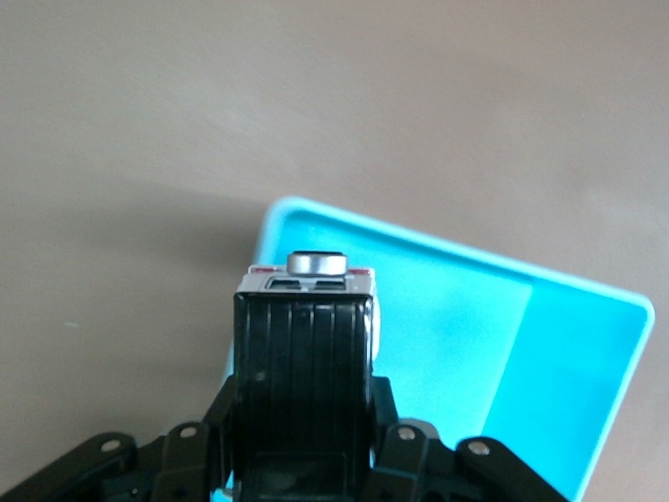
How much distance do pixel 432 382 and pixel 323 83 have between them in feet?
0.83

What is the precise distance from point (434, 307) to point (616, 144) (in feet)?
0.67

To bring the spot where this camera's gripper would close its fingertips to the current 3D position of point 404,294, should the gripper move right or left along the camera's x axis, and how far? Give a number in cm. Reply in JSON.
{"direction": "right", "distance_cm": 6.4}

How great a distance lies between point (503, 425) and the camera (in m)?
0.34

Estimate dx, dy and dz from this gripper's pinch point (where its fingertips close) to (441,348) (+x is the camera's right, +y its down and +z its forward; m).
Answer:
(0.098, 0.020, 0.173)

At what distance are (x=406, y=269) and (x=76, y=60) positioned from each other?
0.878ft

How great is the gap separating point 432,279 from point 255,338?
0.22 meters

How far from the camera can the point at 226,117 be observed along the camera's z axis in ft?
0.91

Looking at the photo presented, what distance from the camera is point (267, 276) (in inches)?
5.60

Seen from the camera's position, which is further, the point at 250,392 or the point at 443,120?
the point at 443,120

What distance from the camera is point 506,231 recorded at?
1.082 ft

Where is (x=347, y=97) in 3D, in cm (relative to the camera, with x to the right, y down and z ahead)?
(0.8, -11.1, 29.0)

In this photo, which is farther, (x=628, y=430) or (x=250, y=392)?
(x=628, y=430)

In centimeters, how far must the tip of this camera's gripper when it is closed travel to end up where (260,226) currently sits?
16.0

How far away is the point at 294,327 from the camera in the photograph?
0.13m

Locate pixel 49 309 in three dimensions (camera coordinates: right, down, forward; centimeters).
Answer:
(-20.0, 3.9, 27.9)

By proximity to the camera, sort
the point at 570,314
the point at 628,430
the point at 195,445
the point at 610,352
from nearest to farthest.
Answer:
the point at 195,445
the point at 610,352
the point at 570,314
the point at 628,430

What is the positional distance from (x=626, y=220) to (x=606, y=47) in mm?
143

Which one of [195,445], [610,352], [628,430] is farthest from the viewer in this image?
[628,430]

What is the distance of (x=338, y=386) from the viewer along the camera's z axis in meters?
0.13

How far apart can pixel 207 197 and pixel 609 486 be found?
467 millimetres

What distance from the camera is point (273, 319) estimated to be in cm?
12.5

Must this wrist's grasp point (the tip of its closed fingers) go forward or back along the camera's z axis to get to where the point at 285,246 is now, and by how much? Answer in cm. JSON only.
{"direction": "forward", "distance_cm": 13.6}

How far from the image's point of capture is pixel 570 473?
269 millimetres

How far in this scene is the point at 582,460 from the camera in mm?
262

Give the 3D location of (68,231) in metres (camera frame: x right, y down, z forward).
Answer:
(-0.183, -0.014, 0.273)

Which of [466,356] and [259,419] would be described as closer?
[259,419]
